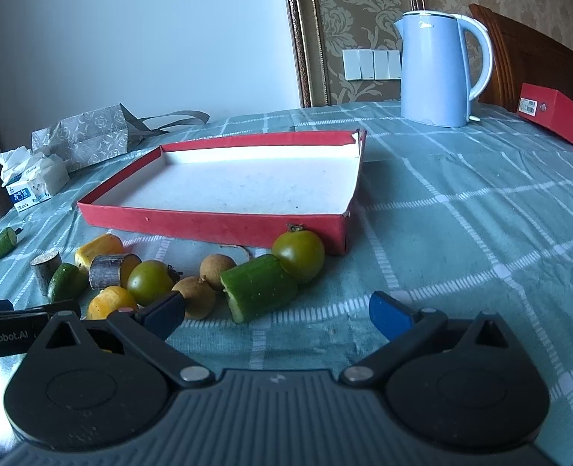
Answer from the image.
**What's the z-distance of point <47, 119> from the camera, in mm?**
681mm.

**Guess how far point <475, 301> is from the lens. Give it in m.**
0.15m.

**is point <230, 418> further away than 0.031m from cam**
Yep.

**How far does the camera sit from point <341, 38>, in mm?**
613mm.

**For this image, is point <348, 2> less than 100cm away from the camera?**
Yep.

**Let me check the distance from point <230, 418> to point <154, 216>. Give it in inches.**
9in.

